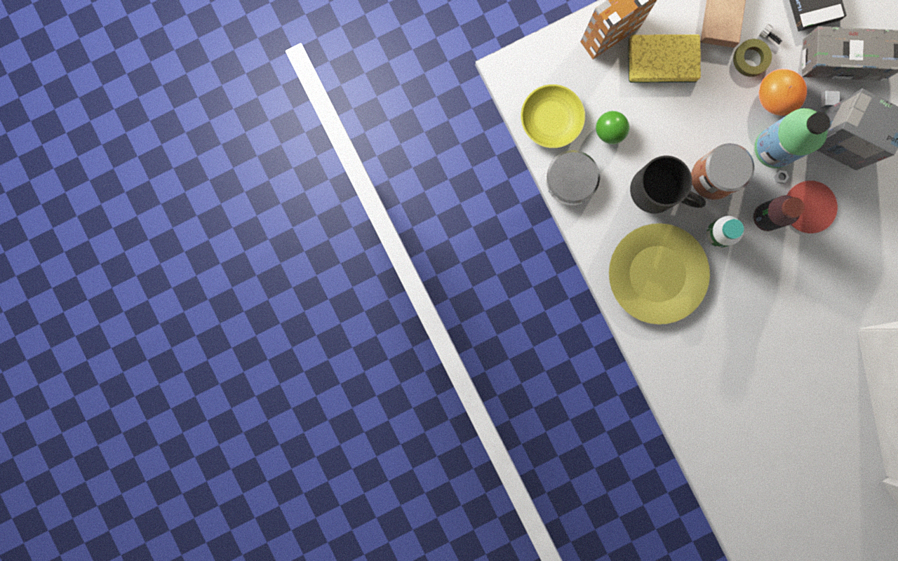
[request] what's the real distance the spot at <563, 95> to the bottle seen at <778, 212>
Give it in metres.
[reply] 0.38
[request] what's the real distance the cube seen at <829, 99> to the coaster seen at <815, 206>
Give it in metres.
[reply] 0.17
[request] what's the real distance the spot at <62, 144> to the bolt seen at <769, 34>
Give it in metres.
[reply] 1.52
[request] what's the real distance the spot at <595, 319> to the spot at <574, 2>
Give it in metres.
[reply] 0.71
